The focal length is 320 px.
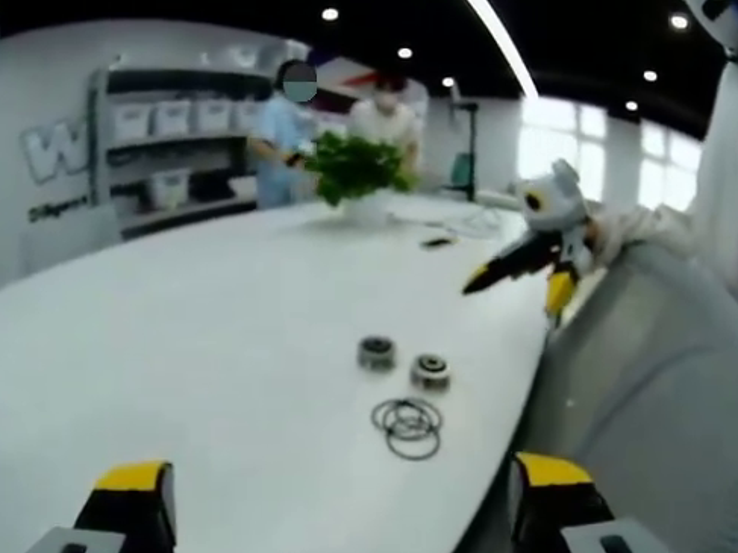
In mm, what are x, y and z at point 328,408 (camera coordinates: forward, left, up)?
(266, 35, -116)

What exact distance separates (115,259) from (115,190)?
1.924 meters

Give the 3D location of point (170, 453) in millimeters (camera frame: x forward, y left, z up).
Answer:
(190, 155, -137)

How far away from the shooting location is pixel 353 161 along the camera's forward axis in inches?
35.70

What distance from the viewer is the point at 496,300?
516 millimetres

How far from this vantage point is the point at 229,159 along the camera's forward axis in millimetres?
2706

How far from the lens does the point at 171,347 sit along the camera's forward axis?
0.331 meters

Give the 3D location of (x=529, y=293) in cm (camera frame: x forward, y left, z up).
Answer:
(56.0, -30.6, -2.4)

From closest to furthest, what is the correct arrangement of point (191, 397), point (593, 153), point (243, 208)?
point (191, 397), point (243, 208), point (593, 153)

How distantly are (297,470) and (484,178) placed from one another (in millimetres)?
5523

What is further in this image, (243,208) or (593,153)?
(593,153)

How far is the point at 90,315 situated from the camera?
38.9 centimetres

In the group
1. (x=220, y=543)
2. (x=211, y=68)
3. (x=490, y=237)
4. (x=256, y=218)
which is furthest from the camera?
(x=211, y=68)

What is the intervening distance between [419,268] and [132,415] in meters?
0.552

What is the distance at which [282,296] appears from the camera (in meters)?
0.494

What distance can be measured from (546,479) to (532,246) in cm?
33.5

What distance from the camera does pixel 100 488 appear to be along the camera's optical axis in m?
0.054

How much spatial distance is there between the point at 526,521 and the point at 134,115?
95.29 inches

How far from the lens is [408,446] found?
0.752 ft

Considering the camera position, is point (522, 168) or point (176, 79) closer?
point (176, 79)

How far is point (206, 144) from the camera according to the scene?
97.78 inches

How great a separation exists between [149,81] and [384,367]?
2642 millimetres

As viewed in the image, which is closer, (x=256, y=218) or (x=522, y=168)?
(x=256, y=218)
